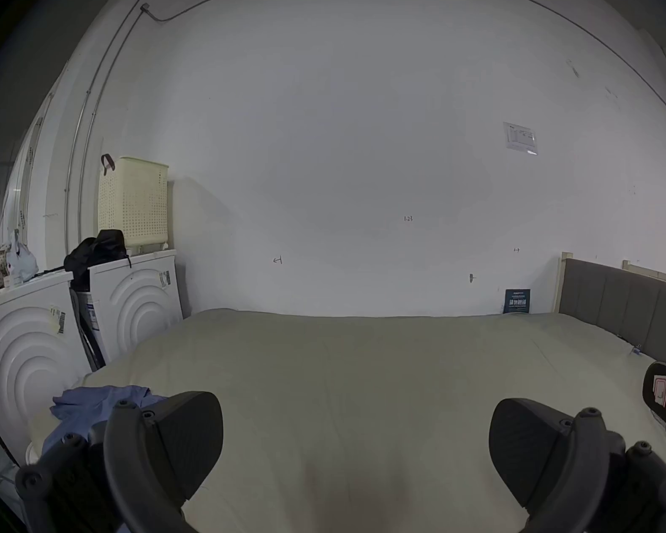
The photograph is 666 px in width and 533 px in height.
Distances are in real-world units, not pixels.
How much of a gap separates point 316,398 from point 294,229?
0.822 m

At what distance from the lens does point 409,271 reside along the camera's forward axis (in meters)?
1.099

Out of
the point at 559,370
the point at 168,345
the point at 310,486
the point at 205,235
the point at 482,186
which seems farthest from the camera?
the point at 205,235

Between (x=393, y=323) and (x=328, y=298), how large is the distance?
34.8cm

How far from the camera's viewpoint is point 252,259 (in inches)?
47.33

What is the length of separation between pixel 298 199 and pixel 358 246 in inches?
14.54

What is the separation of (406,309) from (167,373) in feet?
3.389

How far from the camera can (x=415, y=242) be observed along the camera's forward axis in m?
1.079

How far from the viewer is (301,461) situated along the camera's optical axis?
1.052 ft

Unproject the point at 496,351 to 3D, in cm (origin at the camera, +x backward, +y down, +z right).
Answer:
(-64.0, 27.9, 54.4)

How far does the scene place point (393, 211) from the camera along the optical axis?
3.529ft

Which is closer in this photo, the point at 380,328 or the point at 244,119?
the point at 380,328

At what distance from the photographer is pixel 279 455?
1.093ft

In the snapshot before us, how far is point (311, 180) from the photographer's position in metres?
1.108

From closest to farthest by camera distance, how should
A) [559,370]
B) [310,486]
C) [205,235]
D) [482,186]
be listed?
[310,486] → [559,370] → [482,186] → [205,235]

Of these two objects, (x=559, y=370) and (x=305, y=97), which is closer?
(x=559, y=370)

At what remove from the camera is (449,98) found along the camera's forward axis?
3.112 ft

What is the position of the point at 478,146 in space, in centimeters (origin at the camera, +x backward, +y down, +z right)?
(-96.7, -62.6, 71.0)

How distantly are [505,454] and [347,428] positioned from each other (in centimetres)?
43.3

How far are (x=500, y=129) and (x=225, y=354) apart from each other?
1622mm

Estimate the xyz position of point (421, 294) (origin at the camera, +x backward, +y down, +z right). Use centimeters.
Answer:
(-110.2, 13.2, 42.9)

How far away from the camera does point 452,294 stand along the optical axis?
108.1cm

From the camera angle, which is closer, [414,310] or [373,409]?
[373,409]
